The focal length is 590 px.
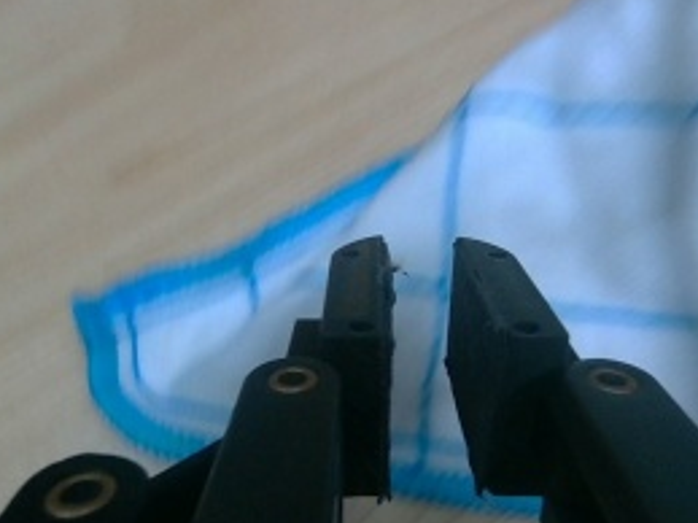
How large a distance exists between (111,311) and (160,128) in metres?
0.06

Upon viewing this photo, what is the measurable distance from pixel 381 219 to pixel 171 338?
64 mm

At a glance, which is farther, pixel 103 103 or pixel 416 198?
pixel 103 103

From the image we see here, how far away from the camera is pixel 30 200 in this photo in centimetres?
18.4

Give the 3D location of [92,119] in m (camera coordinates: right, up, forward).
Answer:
(-0.085, 0.047, 0.196)

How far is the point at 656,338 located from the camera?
0.13 metres

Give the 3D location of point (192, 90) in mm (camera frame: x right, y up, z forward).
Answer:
(-51, 56, 195)

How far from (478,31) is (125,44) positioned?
0.12 m

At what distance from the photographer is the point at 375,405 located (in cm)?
7.4

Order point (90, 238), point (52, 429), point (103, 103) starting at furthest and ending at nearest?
1. point (103, 103)
2. point (90, 238)
3. point (52, 429)

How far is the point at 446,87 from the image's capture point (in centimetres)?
17.9

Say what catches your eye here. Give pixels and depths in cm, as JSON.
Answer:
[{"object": "tabletop", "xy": [60, 109], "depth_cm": 20.1}]

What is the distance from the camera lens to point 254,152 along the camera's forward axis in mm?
179

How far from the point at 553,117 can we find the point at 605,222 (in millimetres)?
36

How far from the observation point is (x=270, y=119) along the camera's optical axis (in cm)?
18.4

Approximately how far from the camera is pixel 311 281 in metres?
0.15

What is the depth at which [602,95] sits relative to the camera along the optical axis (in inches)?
6.55
